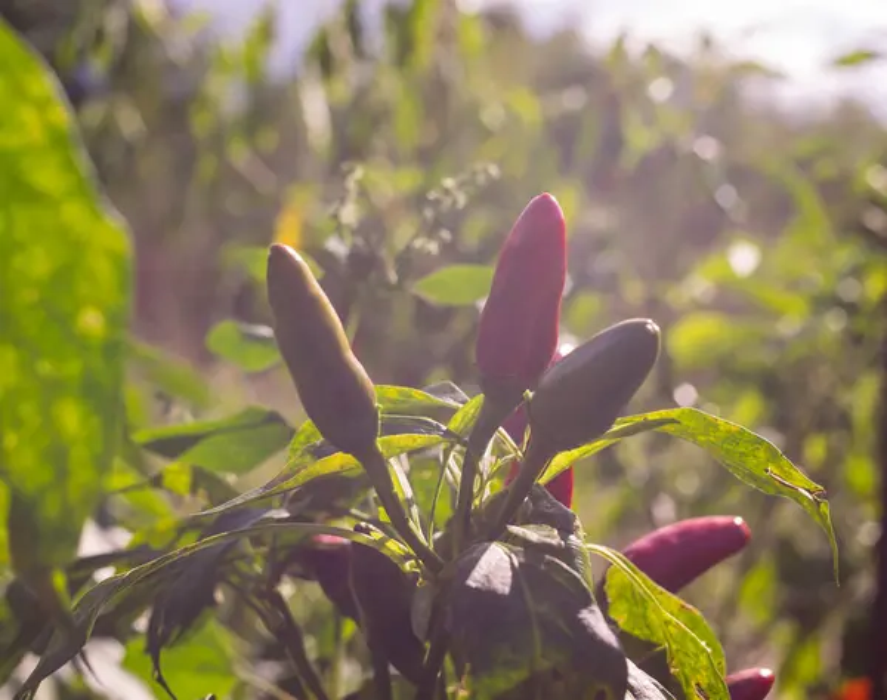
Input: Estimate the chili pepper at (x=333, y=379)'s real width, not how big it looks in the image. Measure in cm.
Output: 1.3 centimetres
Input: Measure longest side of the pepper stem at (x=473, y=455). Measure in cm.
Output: 3.4 centimetres
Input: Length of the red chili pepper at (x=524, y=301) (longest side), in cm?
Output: 4.1 centimetres
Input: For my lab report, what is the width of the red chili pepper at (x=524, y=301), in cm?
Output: 1.5 centimetres
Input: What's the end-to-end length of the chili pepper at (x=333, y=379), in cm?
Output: 7.1 centimetres
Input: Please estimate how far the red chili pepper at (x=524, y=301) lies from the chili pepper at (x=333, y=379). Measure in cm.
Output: 4.4 centimetres
